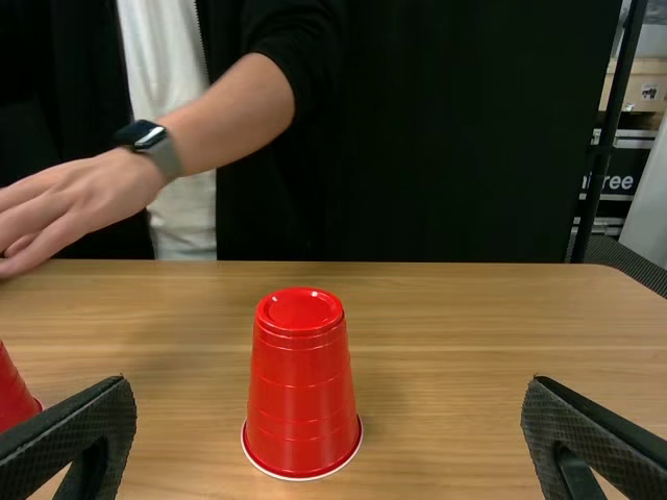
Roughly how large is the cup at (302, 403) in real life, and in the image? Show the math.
Actual span ≈ 13.9 cm
Edges: (302, 288), (302, 480)
Apparent span = 480 − 288 = 192 px
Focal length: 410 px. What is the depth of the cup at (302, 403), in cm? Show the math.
Depth = focal length × actual span ÷ apparent span = 410 × 13.9 ÷ 192 = 29.7 cm
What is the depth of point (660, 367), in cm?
40.6
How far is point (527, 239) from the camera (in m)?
0.867
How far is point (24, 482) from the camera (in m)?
0.063
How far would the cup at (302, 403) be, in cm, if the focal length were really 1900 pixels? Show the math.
Depth = focal length × actual span ÷ apparent span = 1900 × 13.9 ÷ 192 = 137.6 cm
